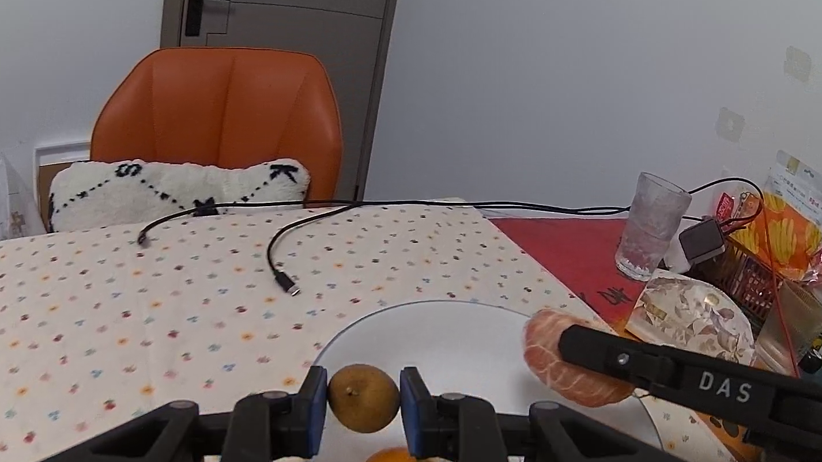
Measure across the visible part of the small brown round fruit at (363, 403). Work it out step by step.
Real size ≈ 2.3 cm
Edge pixels: (363, 364), (363, 432)
Apparent size = 432 - 364 = 68 px
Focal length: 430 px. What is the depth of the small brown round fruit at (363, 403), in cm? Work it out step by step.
Distance = focal length · real size / apparent size = 430 · 2.3 / 68 = 14.5 cm
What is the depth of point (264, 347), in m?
0.274
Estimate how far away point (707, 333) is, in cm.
29.6
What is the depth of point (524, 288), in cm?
39.4
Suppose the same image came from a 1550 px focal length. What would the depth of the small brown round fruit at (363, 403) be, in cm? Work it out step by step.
Distance = focal length · real size / apparent size = 1550 · 2.3 / 68 = 52.4 cm
